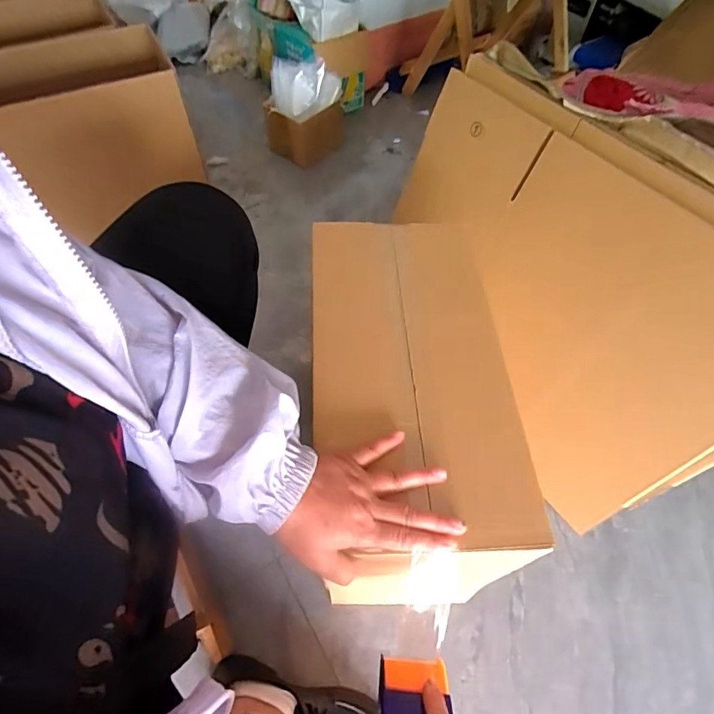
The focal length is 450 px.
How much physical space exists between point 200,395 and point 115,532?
0.115 meters

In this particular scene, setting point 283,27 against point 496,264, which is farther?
point 283,27

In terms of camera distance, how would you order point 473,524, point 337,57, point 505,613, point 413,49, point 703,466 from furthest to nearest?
1. point 413,49
2. point 337,57
3. point 505,613
4. point 703,466
5. point 473,524

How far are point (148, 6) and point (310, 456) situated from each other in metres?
1.967

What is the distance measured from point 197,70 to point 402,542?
5.971ft

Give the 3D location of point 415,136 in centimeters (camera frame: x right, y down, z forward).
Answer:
(18.8, -71.1, 145.2)

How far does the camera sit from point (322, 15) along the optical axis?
117.7 cm

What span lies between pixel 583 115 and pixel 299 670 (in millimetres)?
854

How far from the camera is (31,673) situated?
0.604ft

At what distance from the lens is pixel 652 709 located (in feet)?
2.066

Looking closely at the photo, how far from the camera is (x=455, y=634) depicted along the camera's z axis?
67.6 centimetres

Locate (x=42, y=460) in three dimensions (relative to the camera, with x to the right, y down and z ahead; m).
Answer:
(-0.146, 0.048, 0.209)

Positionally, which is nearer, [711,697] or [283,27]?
[711,697]

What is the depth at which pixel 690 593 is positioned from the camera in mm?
716

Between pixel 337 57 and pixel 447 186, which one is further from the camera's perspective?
pixel 337 57

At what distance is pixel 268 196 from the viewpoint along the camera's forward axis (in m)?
1.244

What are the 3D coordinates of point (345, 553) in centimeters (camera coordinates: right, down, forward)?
(-1.0, 16.9, 38.6)

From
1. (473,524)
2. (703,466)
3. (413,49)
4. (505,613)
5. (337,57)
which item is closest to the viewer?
(473,524)

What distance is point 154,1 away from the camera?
5.296ft

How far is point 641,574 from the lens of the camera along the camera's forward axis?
73.4 centimetres

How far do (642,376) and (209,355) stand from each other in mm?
612

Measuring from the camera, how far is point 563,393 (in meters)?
0.749

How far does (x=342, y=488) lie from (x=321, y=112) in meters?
1.126
